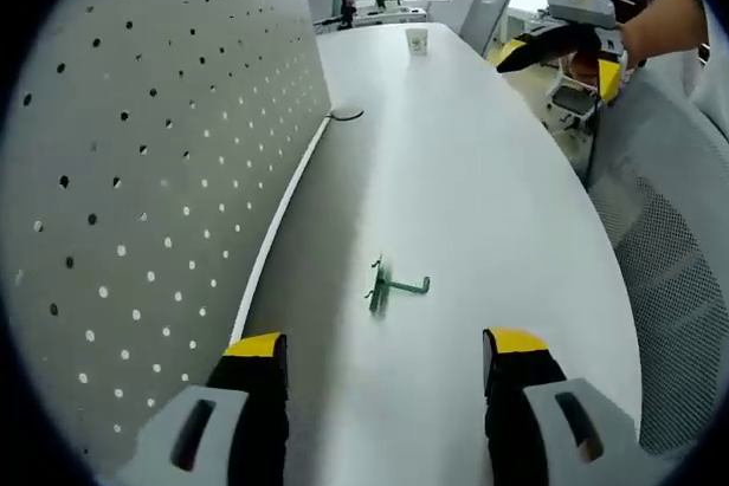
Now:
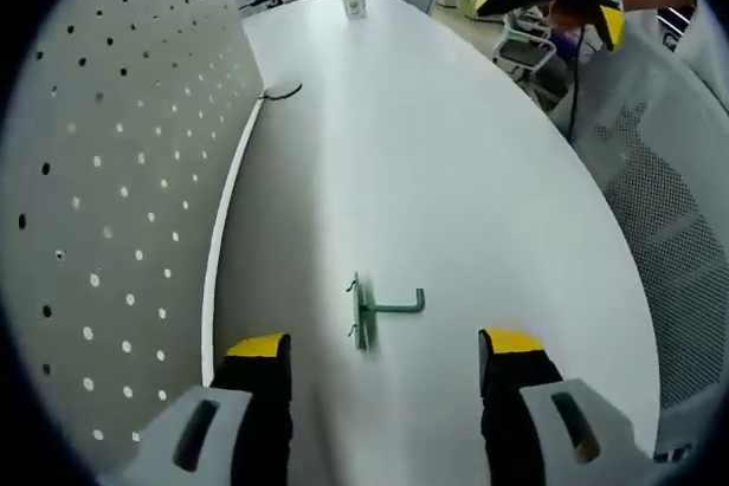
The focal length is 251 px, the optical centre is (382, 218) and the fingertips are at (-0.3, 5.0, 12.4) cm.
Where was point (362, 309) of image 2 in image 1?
[380, 282]
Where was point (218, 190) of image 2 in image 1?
[275, 199]
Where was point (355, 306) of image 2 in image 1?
[375, 278]
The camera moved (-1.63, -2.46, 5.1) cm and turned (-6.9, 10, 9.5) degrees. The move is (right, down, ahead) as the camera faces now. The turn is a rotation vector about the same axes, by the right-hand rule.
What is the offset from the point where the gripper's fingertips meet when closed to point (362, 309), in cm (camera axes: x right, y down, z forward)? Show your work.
In image 1: (380, 282)
Lens distortion: small
With the camera's turn undone = (380, 282) rotated by (6.9, -10, -9.5) degrees = (344, 254)
Parallax in y = 254 - 309 = -55 px
Pixels from centre = 254 - 218 = 36 px
Depth = (focal length * move down - pixels from centre * move ahead) / parallax = (251 * (-2.46) - 36 * 5.1) / (-55) = (-617.46 - 183.6) / (-55) = -801.06 / (-55) = 14.6 cm
Right of the camera ~ -1.2 cm
Down from the camera ~ 5.6 cm
From the fingertips = (right, down, depth) - fingertips = (-1.2, 5.6, 14.6) - (-0.3, 5.0, 12.4) = (-0.9, 0.6, 2.2) cm
Between the fingers? no
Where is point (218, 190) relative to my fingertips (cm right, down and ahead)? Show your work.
In image 1: (275, 199)
Lens distortion: too large to triangulate
Depth ~ 18.4 cm
Right of the camera ~ -14.3 cm
Down from the camera ~ -2.4 cm
From the fingertips = (right, down, depth) - fingertips = (-14.3, -2.4, 18.4) - (-0.3, 5.0, 12.4) = (-14.0, -7.4, 6.0) cm
Between the fingers? no
